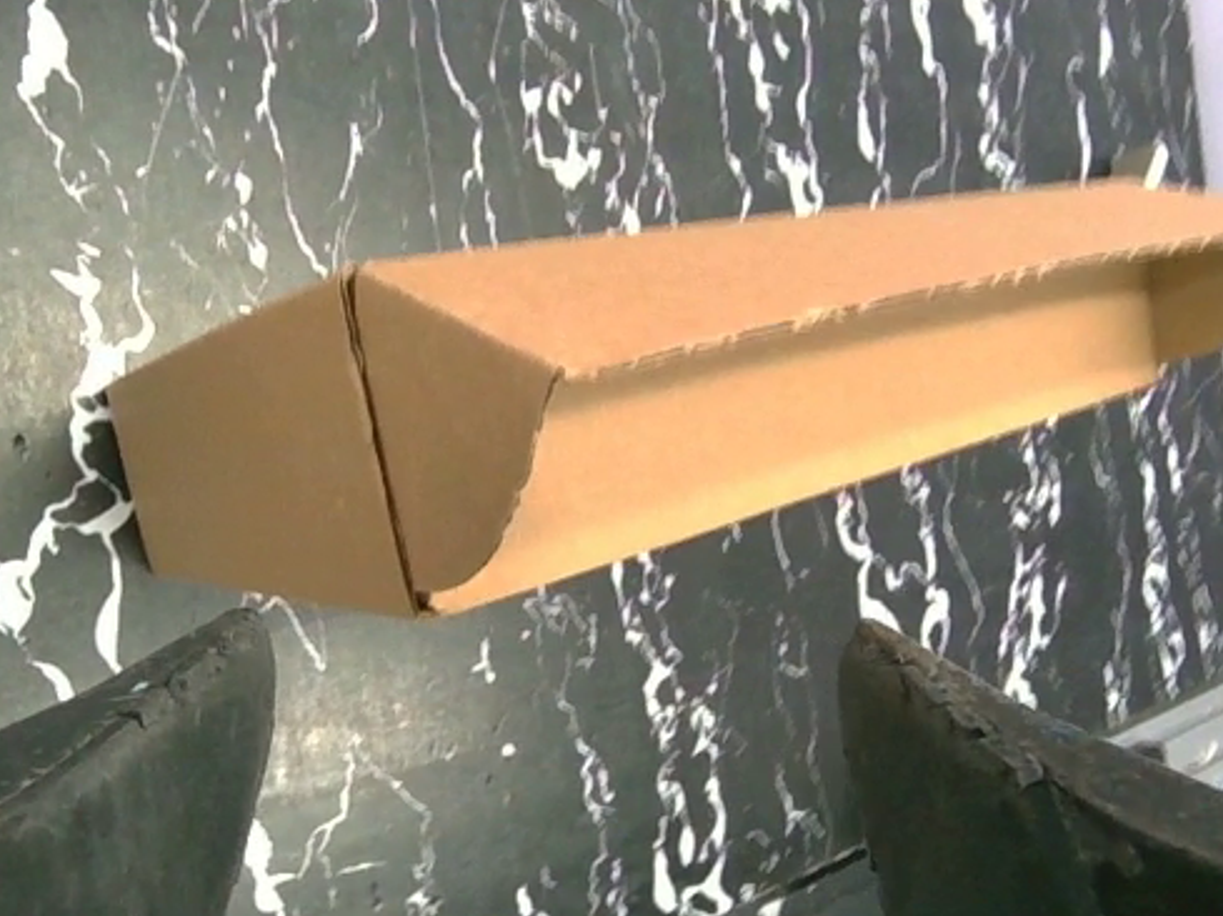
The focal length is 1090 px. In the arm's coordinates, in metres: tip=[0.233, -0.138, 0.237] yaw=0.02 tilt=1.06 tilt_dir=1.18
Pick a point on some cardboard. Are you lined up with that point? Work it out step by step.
Cardboard: at (488, 419)
Spot straight below the gripper: (133, 581)
Gap right in the picture ≈ 0.003 m
Gap up in the picture ≈ 0.031 m
Picture right, in the arm's axes = (cos(yaw), sin(yaw)) = (cos(0.02), sin(0.02)) = (1.000, 0.020)
Picture up, in the arm's axes = (-sin(yaw), cos(yaw)) = (-0.020, 1.000)
Move = gap right × picture right + gap up × picture up = 0.003 × (1.000, 0.020) + 0.031 × (-0.020, 1.000) = (0.002, 0.031) m
Goal = tip + move = (0.233, -0.138) + (0.002, 0.031) = (0.235, -0.107) m
Length of the move = √(0.002² + 0.031²) = 0.031 m
Lined up (within 0.02 m)? 0.031 ≥ 0.02, so no
